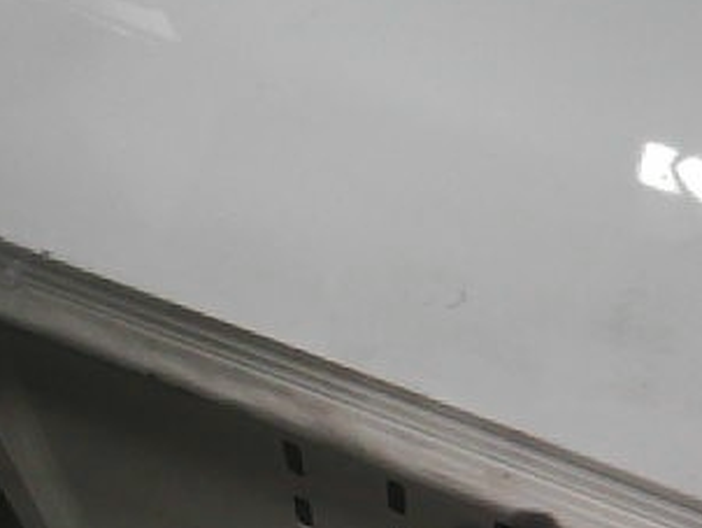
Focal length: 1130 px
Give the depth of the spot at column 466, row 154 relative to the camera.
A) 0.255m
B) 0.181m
A

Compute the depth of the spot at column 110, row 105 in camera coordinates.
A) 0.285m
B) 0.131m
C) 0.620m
A

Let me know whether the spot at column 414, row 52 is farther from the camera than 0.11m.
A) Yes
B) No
A

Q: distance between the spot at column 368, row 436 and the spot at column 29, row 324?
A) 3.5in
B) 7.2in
A

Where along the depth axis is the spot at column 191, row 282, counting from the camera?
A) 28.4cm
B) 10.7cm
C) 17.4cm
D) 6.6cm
A

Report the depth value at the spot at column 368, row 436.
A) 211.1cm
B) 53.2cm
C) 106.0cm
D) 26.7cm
D

